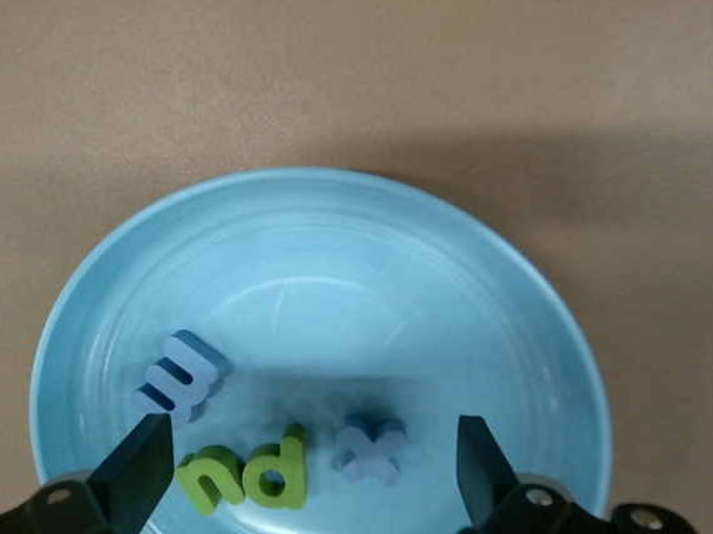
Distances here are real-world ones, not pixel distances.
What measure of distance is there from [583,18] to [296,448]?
17.7cm

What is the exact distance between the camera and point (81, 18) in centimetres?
16.4

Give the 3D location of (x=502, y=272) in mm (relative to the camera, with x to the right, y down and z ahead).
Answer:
(45, 2, 152)

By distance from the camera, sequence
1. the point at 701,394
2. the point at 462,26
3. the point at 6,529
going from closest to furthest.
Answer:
the point at 6,529 → the point at 462,26 → the point at 701,394

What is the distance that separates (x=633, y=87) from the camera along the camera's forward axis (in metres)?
0.16

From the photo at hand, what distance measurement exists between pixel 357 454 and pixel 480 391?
2.01 inches

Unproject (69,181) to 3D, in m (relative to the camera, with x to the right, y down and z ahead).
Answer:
(-0.108, -0.032, 0.178)

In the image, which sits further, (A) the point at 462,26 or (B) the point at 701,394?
(B) the point at 701,394

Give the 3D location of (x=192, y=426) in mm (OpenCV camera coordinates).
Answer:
(-65, 63, 192)

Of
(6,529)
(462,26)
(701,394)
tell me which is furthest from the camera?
(701,394)

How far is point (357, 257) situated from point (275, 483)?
99mm

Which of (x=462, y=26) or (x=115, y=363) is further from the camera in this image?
(x=115, y=363)

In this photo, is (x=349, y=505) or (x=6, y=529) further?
(x=349, y=505)

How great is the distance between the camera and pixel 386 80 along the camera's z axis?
0.532 ft

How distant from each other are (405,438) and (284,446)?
0.149ft

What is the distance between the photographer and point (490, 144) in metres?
0.16

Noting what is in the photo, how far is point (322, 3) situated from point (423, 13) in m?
0.03

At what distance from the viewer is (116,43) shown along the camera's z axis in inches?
6.51

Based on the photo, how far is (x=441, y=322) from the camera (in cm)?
17.3

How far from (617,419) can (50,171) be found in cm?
23.2

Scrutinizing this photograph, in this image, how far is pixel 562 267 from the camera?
6.76 inches

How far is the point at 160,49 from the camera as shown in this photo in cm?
16.5

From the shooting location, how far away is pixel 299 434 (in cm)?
18.4
